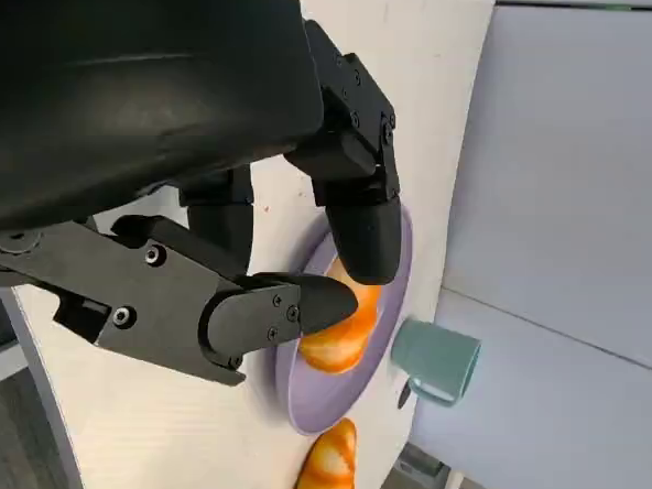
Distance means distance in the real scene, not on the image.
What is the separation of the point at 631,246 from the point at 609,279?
0.169ft

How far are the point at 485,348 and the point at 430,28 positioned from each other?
1.679 ft

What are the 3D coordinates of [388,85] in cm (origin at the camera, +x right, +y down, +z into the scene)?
(5.0, -12.8, 34.6)

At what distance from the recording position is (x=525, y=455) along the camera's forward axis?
721 mm

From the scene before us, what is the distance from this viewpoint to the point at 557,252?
571mm

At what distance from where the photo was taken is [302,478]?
42.4cm

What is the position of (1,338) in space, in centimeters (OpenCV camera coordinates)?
(-66.8, 19.5, 89.0)

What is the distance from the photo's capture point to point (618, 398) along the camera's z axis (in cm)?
58.5

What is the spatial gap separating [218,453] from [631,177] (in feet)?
1.683

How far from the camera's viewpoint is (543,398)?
662 mm

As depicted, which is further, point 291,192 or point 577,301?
point 577,301

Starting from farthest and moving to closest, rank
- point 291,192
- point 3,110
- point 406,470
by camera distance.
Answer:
point 406,470, point 291,192, point 3,110

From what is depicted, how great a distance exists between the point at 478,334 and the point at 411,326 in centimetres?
18.0

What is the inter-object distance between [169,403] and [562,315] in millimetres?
552

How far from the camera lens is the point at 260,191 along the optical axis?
0.811 ft

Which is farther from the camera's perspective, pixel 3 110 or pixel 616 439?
pixel 616 439

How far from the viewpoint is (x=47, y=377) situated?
0.548ft

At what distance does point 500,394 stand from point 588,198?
36.2 centimetres

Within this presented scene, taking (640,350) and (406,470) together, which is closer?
(640,350)

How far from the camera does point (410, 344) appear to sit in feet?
1.863

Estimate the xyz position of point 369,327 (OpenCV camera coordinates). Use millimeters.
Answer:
(32, 61, 317)

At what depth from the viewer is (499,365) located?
695 mm

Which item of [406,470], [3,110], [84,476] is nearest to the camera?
[3,110]
